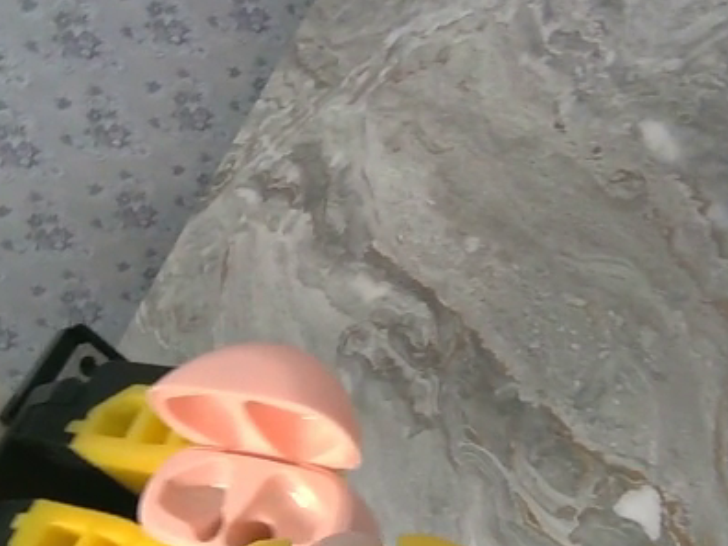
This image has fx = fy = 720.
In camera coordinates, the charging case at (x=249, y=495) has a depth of 131 millimeters.
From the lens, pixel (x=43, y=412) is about 173 millimeters away.
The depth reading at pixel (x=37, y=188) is 673 millimeters.
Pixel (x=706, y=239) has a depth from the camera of 323 millimeters.
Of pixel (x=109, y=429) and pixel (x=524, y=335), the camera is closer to pixel (x=109, y=429).
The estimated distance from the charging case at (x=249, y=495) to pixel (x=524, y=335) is 261 millimeters.
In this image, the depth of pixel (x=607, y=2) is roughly 427 millimeters.
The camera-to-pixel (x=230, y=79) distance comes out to 744 millimeters.
